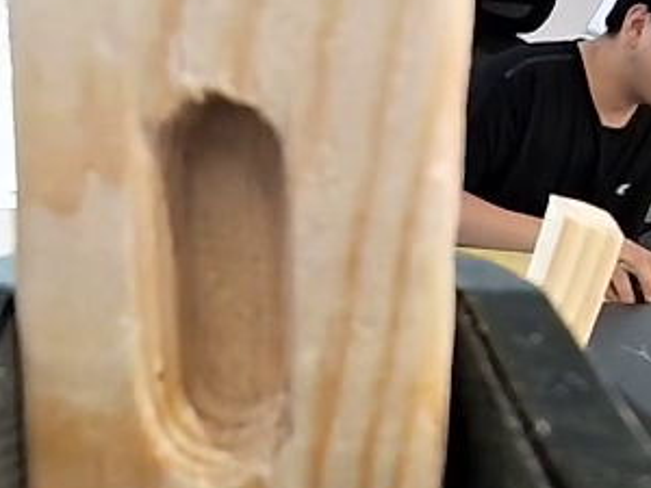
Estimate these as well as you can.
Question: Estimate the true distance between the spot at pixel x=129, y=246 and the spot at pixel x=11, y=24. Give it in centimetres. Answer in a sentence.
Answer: The actual distance between the spot at pixel x=129, y=246 and the spot at pixel x=11, y=24 is close to 2.3cm.

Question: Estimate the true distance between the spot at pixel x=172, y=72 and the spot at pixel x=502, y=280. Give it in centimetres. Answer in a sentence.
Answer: A straight line from the spot at pixel x=172, y=72 to the spot at pixel x=502, y=280 would be 4.3cm long.

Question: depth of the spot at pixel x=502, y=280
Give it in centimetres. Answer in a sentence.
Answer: The distance from the camera to the spot at pixel x=502, y=280 is 7.7cm.

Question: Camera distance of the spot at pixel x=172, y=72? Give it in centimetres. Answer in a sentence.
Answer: The distance between the lens and the spot at pixel x=172, y=72 is 5.8cm.

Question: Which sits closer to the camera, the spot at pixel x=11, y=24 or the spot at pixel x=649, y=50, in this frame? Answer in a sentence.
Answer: The nearer to the camera, of the spot at pixel x=11, y=24 and the spot at pixel x=649, y=50, is the spot at pixel x=11, y=24.

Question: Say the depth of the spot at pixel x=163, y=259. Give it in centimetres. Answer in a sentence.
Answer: The estimated depth of the spot at pixel x=163, y=259 from the camera is 6.2cm.

